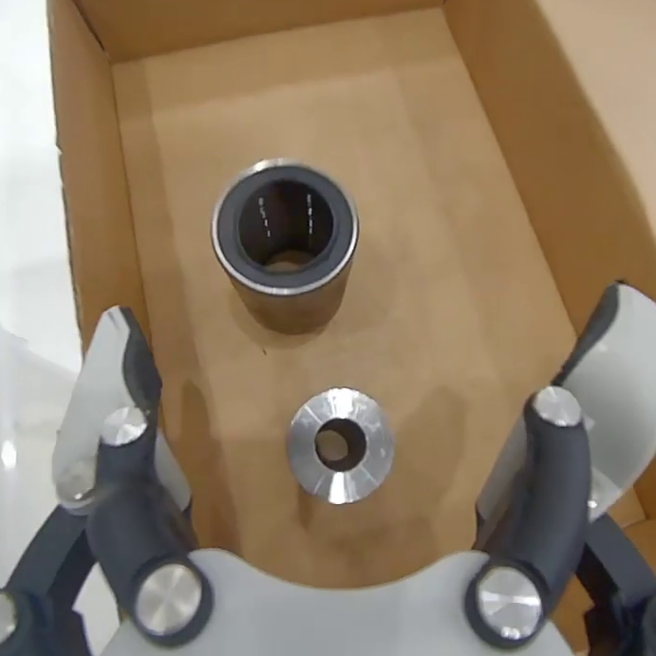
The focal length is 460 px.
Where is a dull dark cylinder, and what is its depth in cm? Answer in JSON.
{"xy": [284, 228], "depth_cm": 18.9}
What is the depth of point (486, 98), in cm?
25.2
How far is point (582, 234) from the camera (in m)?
0.205
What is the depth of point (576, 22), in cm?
20.6
